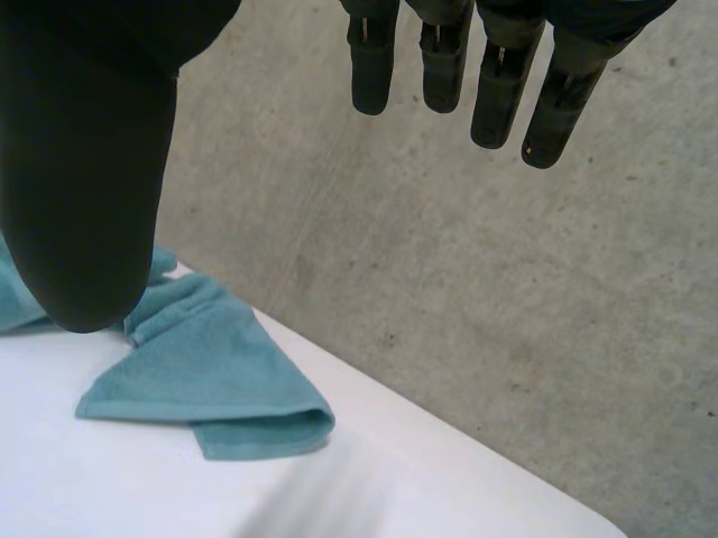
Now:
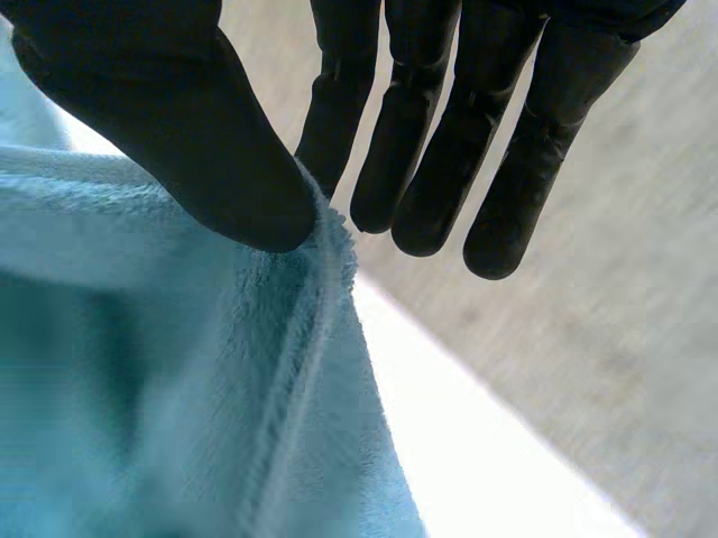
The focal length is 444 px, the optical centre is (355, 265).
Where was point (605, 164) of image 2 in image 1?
[485, 161]
